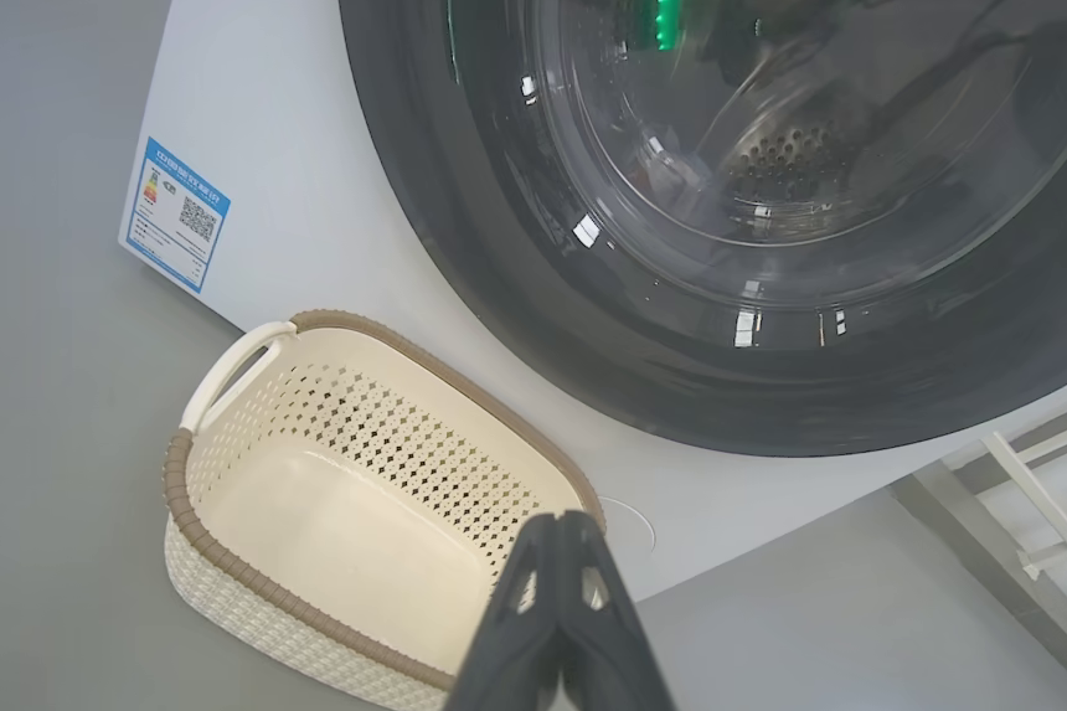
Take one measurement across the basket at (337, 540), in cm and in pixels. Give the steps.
True size ≈ 23.8 cm
Endpoints: (260, 650), (457, 373)
Apparent size = √((457 − 260)² + (650 − 373)²) = 340 px
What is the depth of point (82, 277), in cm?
46.3
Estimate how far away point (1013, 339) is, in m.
0.33
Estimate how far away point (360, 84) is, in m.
0.33
